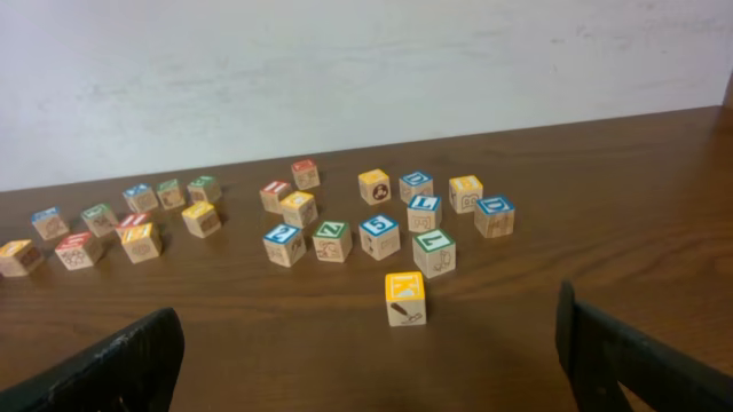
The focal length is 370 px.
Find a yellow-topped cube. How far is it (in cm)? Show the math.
Location: (403, 284)
Edge pixels: (403, 273), (407, 326)
Apparent span = sqrt((407 - 403)^2 + (326 - 273)^2) = 53 px
Physical span ≈ 4.2 cm
Distance = focal length * physical span / apparent span = 370 * 4.2 / 53 = 29.3 cm
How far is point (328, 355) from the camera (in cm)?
28.7
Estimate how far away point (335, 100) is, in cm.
57.9
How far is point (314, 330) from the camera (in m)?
0.309
